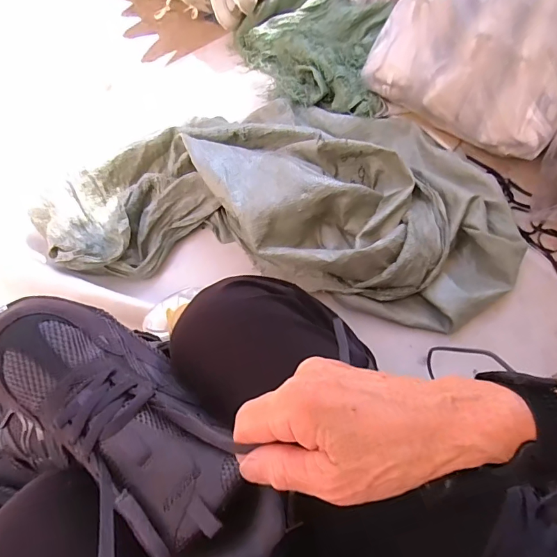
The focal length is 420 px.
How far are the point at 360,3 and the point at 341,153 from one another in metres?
0.509

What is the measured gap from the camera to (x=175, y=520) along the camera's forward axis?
0.267m

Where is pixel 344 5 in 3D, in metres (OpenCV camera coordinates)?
(0.163, -0.672, 1.046)

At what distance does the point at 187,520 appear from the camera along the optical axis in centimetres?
26.5

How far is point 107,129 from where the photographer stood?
3.264 ft

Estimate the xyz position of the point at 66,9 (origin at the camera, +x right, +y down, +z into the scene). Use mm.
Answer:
(-576, -730, 1152)

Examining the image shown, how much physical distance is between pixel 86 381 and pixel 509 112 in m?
0.925

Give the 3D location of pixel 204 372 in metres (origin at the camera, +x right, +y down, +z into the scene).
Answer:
(-0.060, 0.076, 0.343)

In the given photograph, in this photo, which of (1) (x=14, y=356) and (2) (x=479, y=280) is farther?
(2) (x=479, y=280)

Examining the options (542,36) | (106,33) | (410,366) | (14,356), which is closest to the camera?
(14,356)

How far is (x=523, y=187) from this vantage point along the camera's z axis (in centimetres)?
89.5

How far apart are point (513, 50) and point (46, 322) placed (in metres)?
0.951

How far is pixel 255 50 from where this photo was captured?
102.1cm

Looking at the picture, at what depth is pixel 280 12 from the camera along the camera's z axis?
1045 mm

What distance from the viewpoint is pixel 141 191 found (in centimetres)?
79.2

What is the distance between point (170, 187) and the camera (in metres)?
0.781

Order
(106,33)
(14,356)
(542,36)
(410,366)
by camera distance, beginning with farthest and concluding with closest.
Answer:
(106,33), (542,36), (410,366), (14,356)

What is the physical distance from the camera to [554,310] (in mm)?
798

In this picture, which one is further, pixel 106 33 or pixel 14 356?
pixel 106 33

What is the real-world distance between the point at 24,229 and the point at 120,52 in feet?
1.764

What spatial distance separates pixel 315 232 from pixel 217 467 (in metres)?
0.564

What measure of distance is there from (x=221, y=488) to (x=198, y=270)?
1.862 ft
